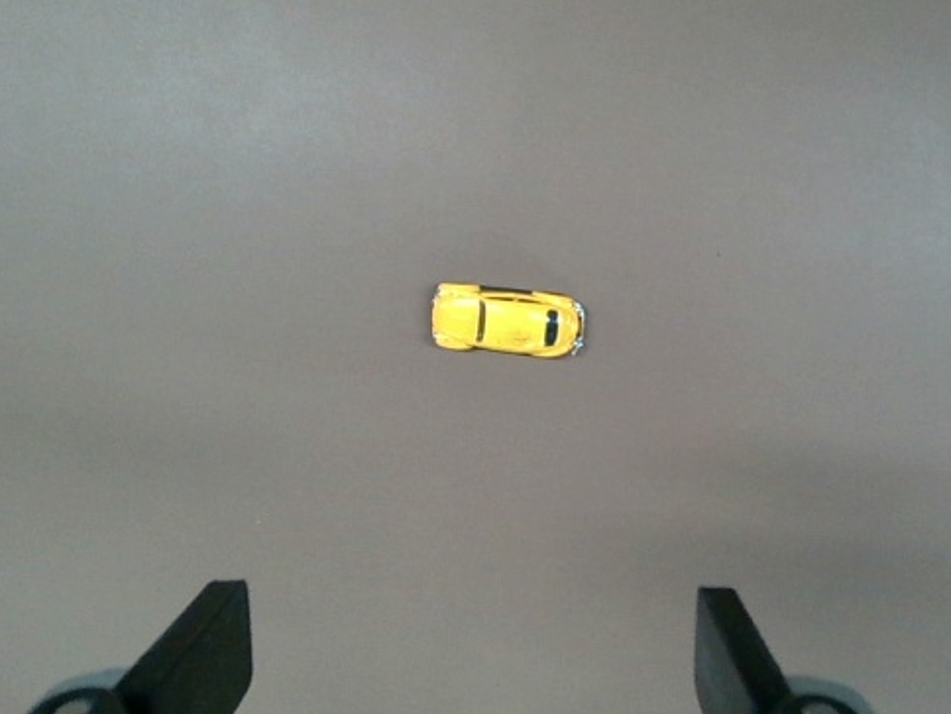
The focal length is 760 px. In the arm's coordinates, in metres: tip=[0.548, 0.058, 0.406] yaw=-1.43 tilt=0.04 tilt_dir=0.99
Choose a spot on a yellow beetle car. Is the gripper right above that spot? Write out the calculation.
Yellow beetle car: at (539, 323)
Going straight down, the gripper lands at: (524, 355)
Gap right in the picture ≈ 0.011 m
Gap up in the picture ≈ 0.027 m
Picture right, in the arm's axes = (cos(yaw), sin(yaw)) = (cos(-1.43), sin(-1.43)) = (0.140, -0.990)
Picture up, in the arm's axes = (-sin(yaw), cos(yaw)) = (0.990, 0.140)
Move = gap right × picture right + gap up × picture up = 0.011 × (0.140, -0.990) + 0.027 × (0.990, 0.140) = (0.028, -0.007) m
Target = tip + move = (0.548, 0.058) + (0.028, -0.007) = (0.576, 0.051) m
Length of the move = √(0.028² + (-0.007)²) = 0.029 m
Lined up (within 0.02 m)? 0.029 ≥ 0.02, so no
